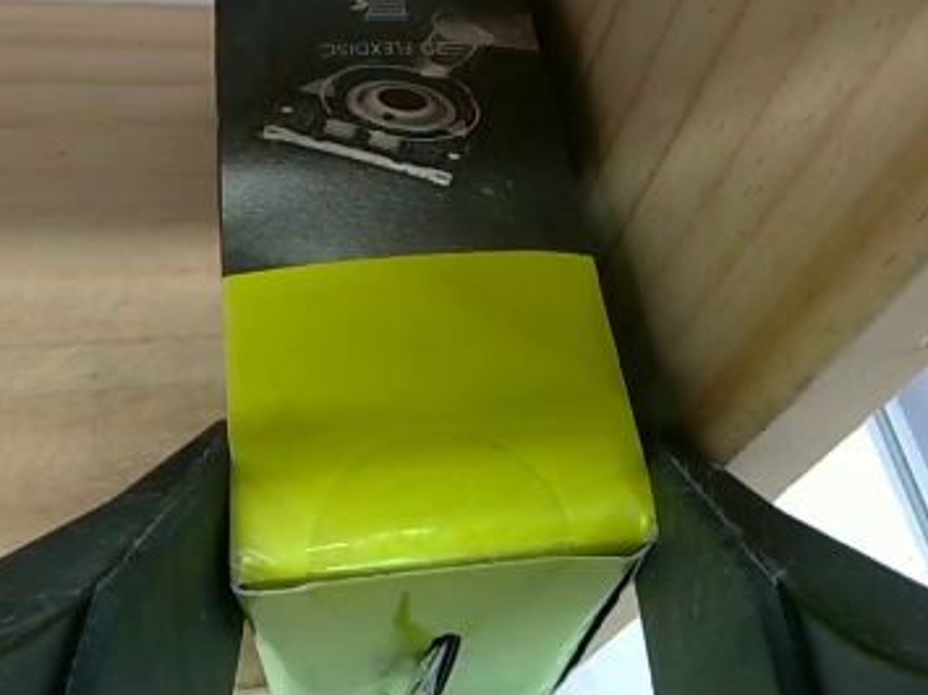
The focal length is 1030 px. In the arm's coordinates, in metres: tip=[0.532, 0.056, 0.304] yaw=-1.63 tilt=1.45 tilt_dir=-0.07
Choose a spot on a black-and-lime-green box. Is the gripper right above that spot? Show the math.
Black-and-lime-green box: at (437, 461)
Going straight down, the gripper lands at: (426, 431)
Offset right in the picture ≈ 0.000 m
Offset up in the picture ≈ -0.012 m
Picture right, in the arm's axes = (cos(yaw), sin(yaw)) = (cos(-1.63), sin(-1.63)) = (-0.059, -0.998)
Picture up, in the arm's axes = (-sin(yaw), cos(yaw)) = (0.998, -0.059)
Move = offset right × picture right + offset up × picture up = 0.000 × (-0.059, -0.998) + (-0.012) × (0.998, -0.059) = (-0.012, 0.001) m
Goal = tip + move = (0.532, 0.056) + (-0.012, 0.001) = (0.520, 0.057) m
Distance to move = √((-0.012)² + 0.001²) = 0.012 m
Lined up (within 0.02 m)? 0.012 < 0.02, so yes
